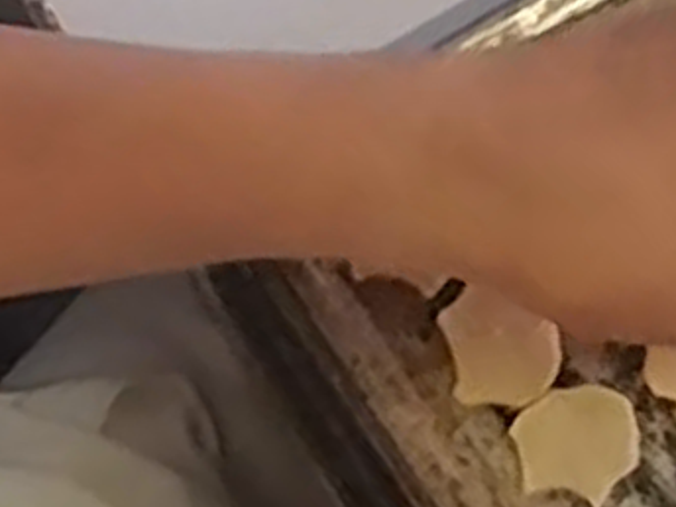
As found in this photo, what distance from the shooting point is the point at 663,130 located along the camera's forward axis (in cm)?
28.8

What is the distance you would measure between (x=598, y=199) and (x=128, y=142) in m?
0.101

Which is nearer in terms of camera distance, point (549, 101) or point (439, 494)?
point (549, 101)

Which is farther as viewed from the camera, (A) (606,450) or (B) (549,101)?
(A) (606,450)

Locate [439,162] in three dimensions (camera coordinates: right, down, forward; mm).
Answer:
(21, -19, 298)

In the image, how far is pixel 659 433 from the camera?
0.372 metres

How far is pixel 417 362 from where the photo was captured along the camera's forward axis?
0.378 metres

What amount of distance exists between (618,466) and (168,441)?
0.765 feet

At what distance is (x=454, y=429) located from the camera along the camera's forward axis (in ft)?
1.218

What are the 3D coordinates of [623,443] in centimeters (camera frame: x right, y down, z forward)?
(7.4, 4.9, 37.1)

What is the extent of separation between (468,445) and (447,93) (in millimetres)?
109

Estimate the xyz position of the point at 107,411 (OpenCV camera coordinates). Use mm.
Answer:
(-90, 61, 552)

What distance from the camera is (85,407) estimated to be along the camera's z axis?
1.812ft

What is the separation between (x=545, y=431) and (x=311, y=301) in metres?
0.070

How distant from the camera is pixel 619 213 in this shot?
11.44 inches

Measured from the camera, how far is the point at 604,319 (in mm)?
301

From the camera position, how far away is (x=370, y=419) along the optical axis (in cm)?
37.3

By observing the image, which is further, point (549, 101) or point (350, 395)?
point (350, 395)

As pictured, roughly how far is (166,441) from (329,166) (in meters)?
0.280

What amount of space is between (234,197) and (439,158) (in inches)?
1.76

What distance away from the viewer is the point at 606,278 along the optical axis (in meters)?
0.296
